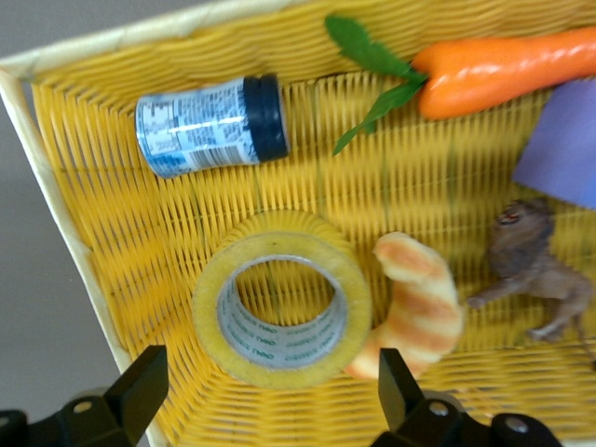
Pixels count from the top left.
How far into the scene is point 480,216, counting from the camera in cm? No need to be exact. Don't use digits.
twenty-five centimetres

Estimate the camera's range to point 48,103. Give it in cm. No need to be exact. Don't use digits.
nineteen centimetres

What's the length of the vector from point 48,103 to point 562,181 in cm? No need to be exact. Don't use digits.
twenty-eight centimetres

